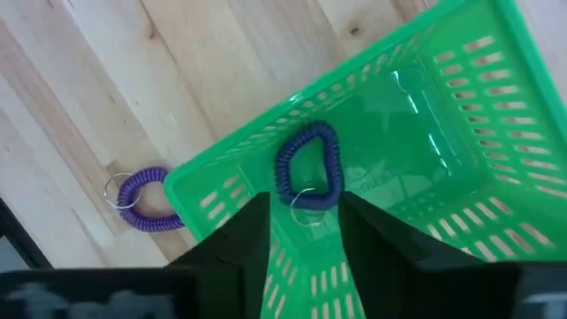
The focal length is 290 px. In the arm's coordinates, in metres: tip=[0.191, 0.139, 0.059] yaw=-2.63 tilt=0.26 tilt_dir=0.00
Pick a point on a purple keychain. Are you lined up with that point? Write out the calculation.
Purple keychain: pixel (308, 173)
Going straight down, the gripper lands at: (324, 165)
Offset right in the picture ≈ -0.010 m
Offset up in the picture ≈ -0.007 m
Picture right, in the arm's axes = (cos(yaw), sin(yaw)) = (cos(-2.63), sin(-2.63)) = (-0.872, -0.490)
Picture up, in the arm's axes = (-sin(yaw), cos(yaw)) = (0.490, -0.872)
Move = offset right · picture right + offset up · picture up = -0.010 · (-0.872, -0.490) + (-0.007) · (0.490, -0.872) = (0.005, 0.011) m
Goal = tip + move = (0.191, 0.139) + (0.005, 0.011) = (0.196, 0.150) m
Length of the move = √(0.005² + 0.011²) = 0.012 m
Lined up (within 0.02 m)? 0.012 < 0.02, so yes
